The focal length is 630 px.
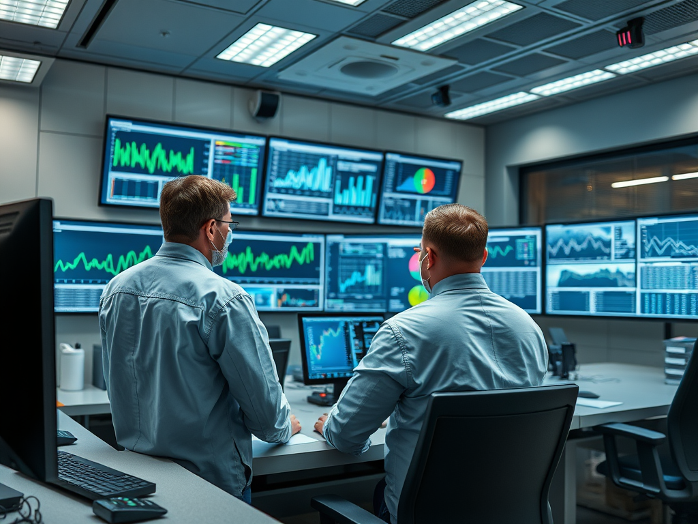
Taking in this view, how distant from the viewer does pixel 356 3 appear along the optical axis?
2.78 meters

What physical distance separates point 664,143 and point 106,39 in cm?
333

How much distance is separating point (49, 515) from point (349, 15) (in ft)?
8.12

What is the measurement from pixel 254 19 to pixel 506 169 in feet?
8.33

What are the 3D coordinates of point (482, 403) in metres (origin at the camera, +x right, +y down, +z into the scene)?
(0.27, 0.29, 1.30)

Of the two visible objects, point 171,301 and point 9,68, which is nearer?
point 171,301

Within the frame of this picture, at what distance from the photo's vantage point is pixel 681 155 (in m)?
3.94

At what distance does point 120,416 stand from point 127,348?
0.17 m

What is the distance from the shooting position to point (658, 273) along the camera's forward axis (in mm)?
3426

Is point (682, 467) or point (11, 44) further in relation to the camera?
point (11, 44)

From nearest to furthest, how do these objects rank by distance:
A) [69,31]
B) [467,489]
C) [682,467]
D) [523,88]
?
[467,489] < [682,467] < [69,31] < [523,88]

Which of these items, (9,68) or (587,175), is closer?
(9,68)

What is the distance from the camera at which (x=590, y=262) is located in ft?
12.2

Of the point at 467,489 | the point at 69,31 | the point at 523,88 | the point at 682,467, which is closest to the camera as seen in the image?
the point at 467,489

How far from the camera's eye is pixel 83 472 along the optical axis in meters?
1.24

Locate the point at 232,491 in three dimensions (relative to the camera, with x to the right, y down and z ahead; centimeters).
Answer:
(-28, 55, 151)

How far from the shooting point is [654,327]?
3.89m

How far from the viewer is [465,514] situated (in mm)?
1385

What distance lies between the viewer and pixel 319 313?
258 centimetres

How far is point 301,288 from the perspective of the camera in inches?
159

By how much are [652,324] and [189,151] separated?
2997mm

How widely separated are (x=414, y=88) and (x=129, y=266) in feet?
6.78

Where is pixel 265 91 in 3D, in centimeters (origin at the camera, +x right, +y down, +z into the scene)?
(-52, -106, 396)
